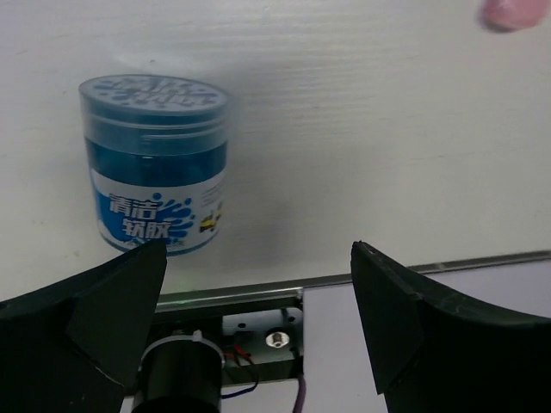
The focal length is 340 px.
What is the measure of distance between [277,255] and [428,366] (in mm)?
174

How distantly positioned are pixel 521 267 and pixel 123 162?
1.000 ft

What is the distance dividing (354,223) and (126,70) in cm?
16.9

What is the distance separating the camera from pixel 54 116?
18.2 centimetres

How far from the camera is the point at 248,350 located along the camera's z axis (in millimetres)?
293

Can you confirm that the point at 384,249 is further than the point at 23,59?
Yes

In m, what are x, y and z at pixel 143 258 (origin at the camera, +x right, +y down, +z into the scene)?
(-0.046, 0.018, 0.124)

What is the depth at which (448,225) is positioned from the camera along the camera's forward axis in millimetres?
245

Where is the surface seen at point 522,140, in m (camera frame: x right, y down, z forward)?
(0.161, -0.044, 0.212)

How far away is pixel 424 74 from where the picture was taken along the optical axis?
0.607 ft

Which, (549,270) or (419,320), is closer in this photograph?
(419,320)

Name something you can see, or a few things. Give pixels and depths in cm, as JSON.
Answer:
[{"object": "blue-white cylinder", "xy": [159, 163], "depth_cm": 14.4}, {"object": "metal rail", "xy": [258, 288], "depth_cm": 26.4}]

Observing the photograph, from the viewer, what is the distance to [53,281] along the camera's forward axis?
0.803ft

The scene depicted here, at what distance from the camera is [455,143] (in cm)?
21.0

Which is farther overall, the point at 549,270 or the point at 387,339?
the point at 549,270

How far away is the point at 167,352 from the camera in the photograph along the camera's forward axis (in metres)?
0.246

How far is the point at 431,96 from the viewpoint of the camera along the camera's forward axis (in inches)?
7.58
